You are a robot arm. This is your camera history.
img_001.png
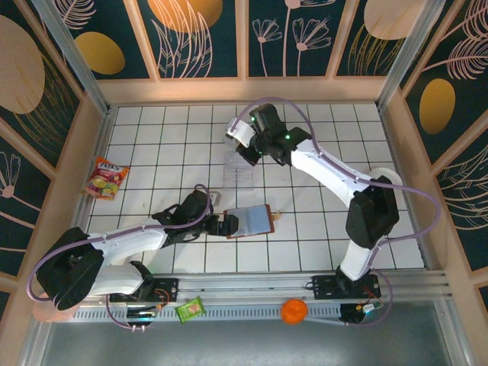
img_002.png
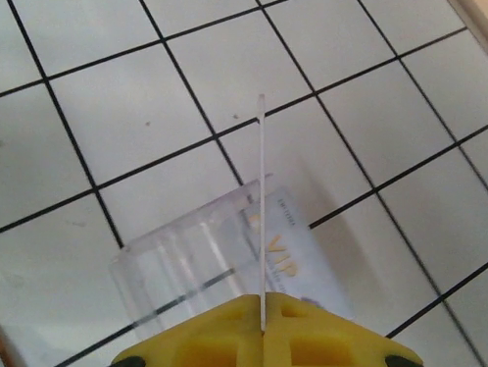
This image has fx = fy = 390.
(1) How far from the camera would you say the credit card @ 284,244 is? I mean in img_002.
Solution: 23.9 centimetres
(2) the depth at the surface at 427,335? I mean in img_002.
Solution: 29.7 centimetres
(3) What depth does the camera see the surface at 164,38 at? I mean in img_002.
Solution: 33.4 centimetres
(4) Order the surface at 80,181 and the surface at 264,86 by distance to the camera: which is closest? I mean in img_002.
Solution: the surface at 80,181
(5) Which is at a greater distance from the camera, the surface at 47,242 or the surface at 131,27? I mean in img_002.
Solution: the surface at 131,27
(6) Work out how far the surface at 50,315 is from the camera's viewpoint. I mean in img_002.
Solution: 25.9 centimetres
